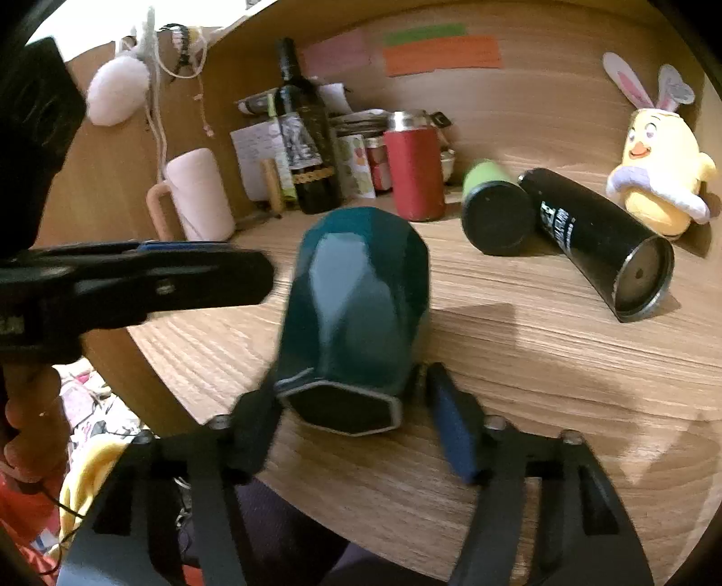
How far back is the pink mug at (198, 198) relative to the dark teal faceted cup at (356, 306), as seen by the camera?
Approximately 24.5 cm.

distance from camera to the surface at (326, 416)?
The surface at (326, 416) sits about 9.7 cm away.

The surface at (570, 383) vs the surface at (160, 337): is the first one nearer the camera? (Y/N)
Y.

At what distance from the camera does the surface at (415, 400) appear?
Around 12.2 cm.

